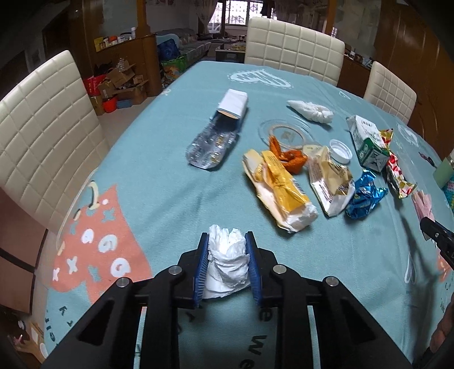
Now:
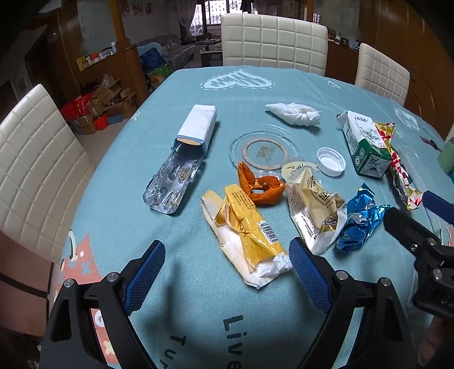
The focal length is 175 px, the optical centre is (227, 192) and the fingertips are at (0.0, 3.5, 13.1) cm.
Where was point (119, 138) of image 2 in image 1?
[150, 107]
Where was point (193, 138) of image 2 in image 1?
[232, 112]
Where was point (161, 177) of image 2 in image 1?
[201, 139]
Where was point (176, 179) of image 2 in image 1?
[213, 144]
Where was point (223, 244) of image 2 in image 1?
[260, 195]
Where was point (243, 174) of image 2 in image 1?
[273, 145]
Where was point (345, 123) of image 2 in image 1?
[352, 126]
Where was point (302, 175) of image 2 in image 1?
[321, 151]
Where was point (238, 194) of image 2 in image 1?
[272, 158]
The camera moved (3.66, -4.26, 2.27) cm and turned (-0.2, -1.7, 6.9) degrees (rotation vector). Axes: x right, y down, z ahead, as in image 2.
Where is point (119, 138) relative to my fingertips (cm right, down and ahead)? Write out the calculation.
Same point in image 1: (150, 107)
Lens distortion: too large to triangulate
Estimated depth ~ 24.4 cm
Right of the camera ~ -18.1 cm
Down from the camera ~ -9.3 cm
Offset = (right, down, depth) - fingertips = (-18.1, -9.3, 24.4) - (0.0, 3.5, 13.1) = (-18.1, -12.8, 11.3) cm
Between the fingers? no
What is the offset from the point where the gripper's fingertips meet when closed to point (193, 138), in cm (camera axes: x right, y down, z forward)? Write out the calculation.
Same point in image 1: (232, 112)
Lens distortion: small
Without the rotation = (232, 112) rotated by (0.2, 1.7, -6.9) degrees = (227, 111)
Shift in x = 227 - 193 = 34 px
Pixels from centre = 227 - 227 = 0 px
Depth = (focal length * move right - pixels from centre * move ahead) / shift = (175 * 3.66 - 0 * 2.27) / 34 = (640.5 - 0) / 34 = 640.5 / 34 = 18.8 cm
Right of the camera ~ -3.8 cm
Down from the camera ~ -6.2 cm
Offset = (right, down, depth) - fingertips = (-3.8, -6.2, 18.8) - (0.0, 3.5, 13.1) = (-3.8, -9.7, 5.7) cm
Between the fingers? no
